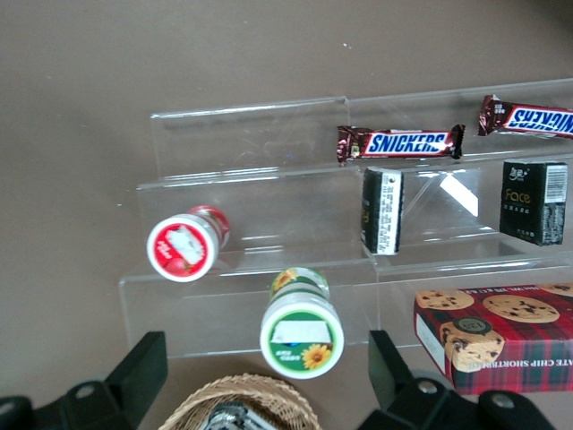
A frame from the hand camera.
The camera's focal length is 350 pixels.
Check if the green gum at x=302, y=333 is closer to camera than the similar red-lidded bottle at x=183, y=248. yes
Give me the direct distance from the green gum at x=302, y=333 to the point at x=515, y=305. about 17.0 cm
Ranking the point at x=274, y=35 and the point at x=58, y=380 by distance from the camera, which comes out farther? the point at x=58, y=380
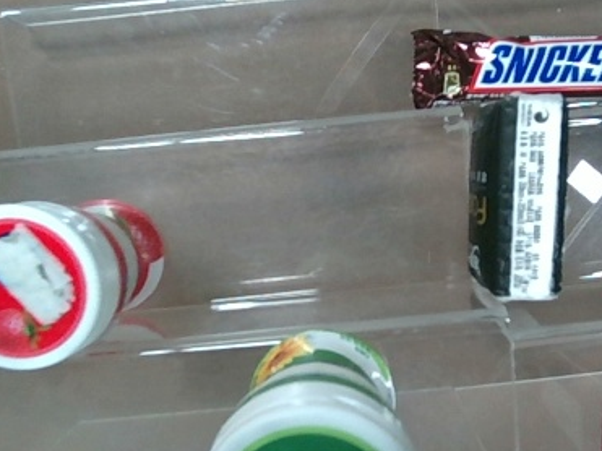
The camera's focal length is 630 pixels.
Check if the red-lidded bottle at x=28, y=278 is closer to camera than the point at x=461, y=213. yes
Give me the direct distance from the red-lidded bottle at x=28, y=278 to the point at x=458, y=98. about 21.9 cm
Ranking the point at x=536, y=420 and the point at x=38, y=15 by distance from the camera, which comes out farther? the point at x=38, y=15
